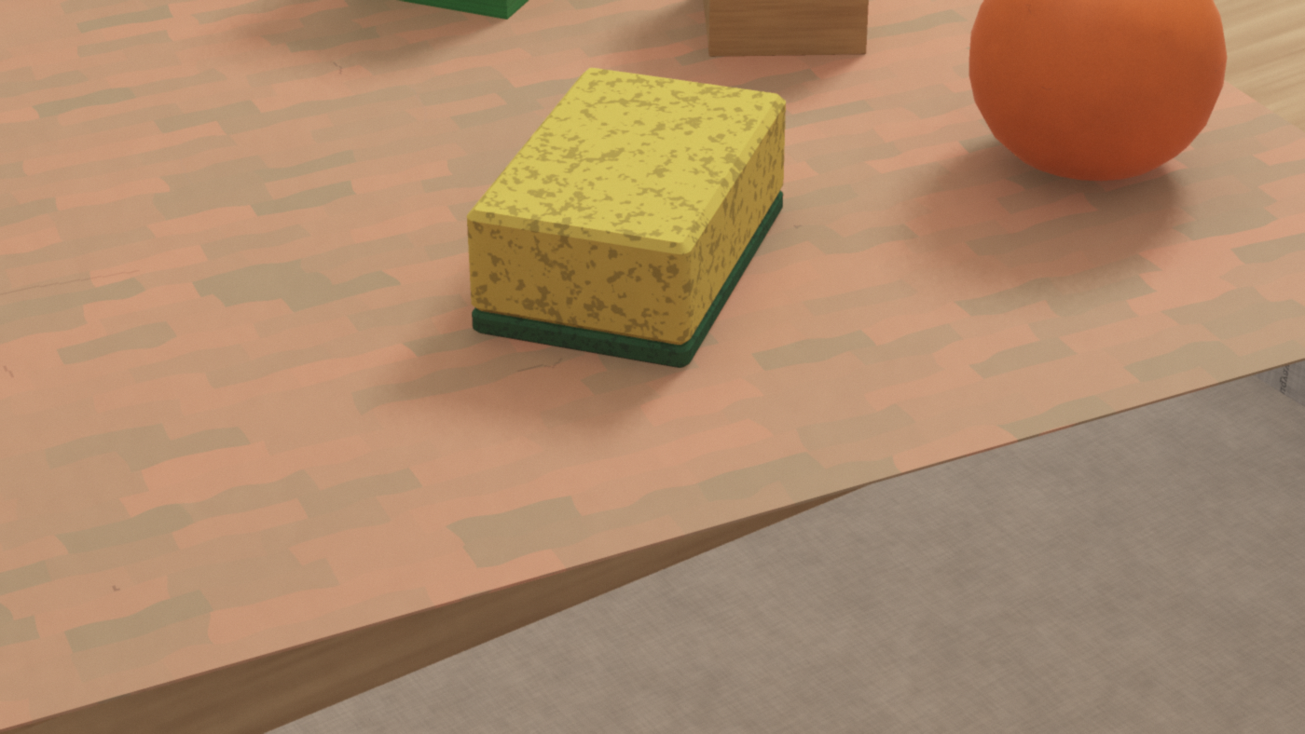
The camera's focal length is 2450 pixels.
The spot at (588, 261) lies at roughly 58.5 cm from the camera.
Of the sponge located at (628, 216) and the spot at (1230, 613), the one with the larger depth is the spot at (1230, 613).
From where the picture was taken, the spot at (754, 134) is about 62.4 cm away.
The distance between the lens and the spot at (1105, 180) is 66.1 cm.
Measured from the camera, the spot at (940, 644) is 181.3 cm away.
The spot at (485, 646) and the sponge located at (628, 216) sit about 125.4 cm from each other.
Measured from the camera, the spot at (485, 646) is 181.2 cm away.
